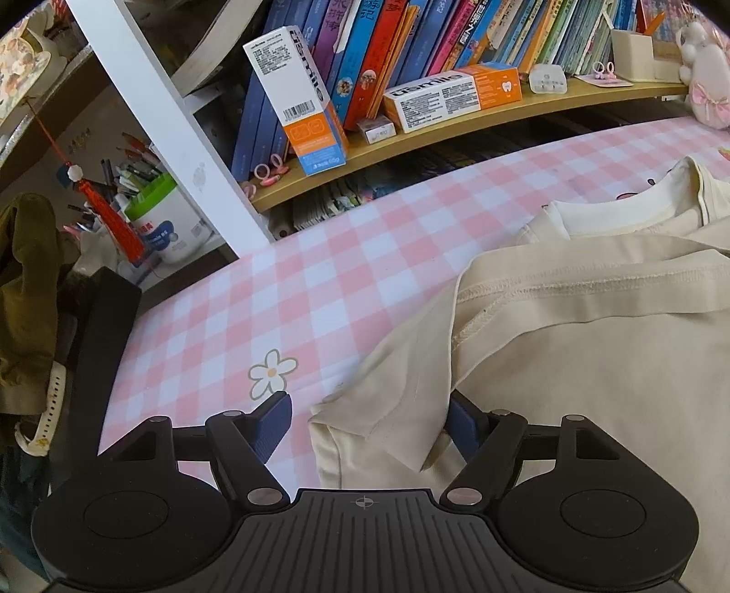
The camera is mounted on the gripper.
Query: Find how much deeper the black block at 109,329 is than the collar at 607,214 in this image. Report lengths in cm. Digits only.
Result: 13.2
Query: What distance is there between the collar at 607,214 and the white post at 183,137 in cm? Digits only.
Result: 33.3
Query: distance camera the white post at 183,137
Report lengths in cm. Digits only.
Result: 23.4
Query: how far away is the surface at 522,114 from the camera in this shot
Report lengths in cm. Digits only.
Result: 28.6
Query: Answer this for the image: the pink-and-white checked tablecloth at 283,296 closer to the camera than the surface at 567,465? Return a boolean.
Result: false
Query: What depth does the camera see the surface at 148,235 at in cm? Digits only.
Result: 34.3
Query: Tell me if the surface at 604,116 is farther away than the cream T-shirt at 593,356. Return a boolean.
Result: true
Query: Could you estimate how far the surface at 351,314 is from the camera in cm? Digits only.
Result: 22.7
